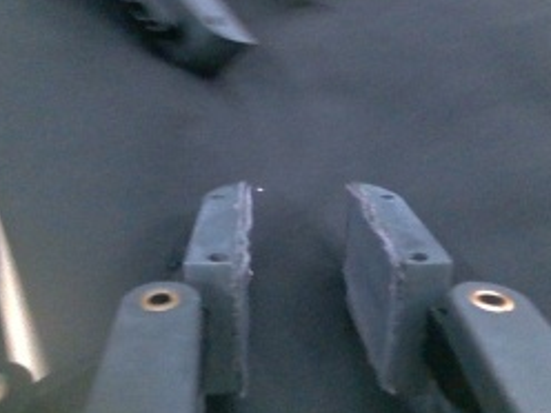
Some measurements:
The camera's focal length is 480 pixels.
[request] i need the depth for the cloth at (509, 94)
Give it in cm. A rough figure will do. Say it as you would aloud.
[reply] Nineteen centimetres.
[request] i need the depth for pixel (107, 118)
Give it in cm. A rough figure will do. Say it as you would aloud.
[reply] Fifteen centimetres.
[request] i need the depth for pixel (214, 43)
Give it in cm. A rough figure will do. Say it as you would aloud.
[reply] Seventeen centimetres.
[request] i need the depth for pixel (34, 21)
Give it in cm. A rough figure will do. Say it as you would aloud.
[reply] Seventeen centimetres.
[request] i need the depth for pixel (263, 185)
Give it in cm. A rough figure will do. Say it as you would aloud.
[reply] Sixteen centimetres.
